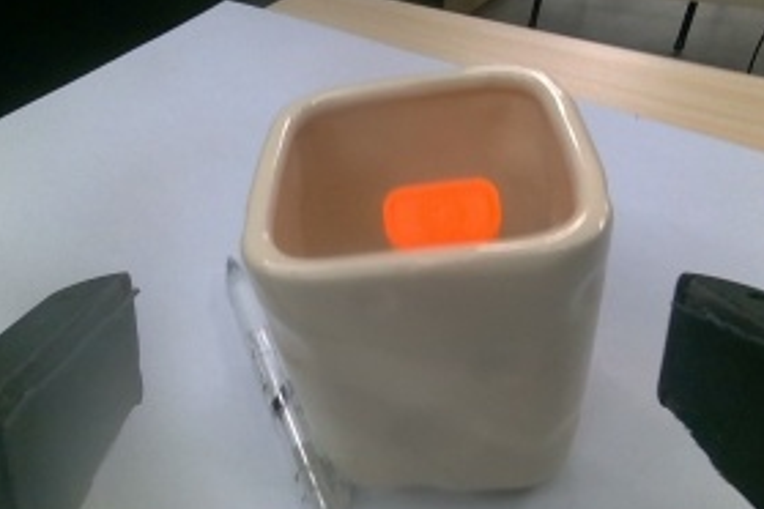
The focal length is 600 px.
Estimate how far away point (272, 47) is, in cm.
46.2
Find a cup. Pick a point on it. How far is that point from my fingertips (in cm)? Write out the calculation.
Where the fingertips would meet: pixel (391, 293), depth ≈ 11.2 cm
Cup: pixel (428, 296), depth ≈ 12.3 cm
Forward = object depth - fingertip depth = 12.3 - 11.2 = 1.1 cm
Right of the fingertips ≈ 0.9 cm
Down from the fingertips ≈ 0.1 cm
Total distance = sqrt(forward^2 + right^2 + down^2) = sqrt(1.1^2 + 0.9^2 + 0.1^2) = 1.4 cm
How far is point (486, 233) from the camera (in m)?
0.119
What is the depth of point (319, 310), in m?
0.129
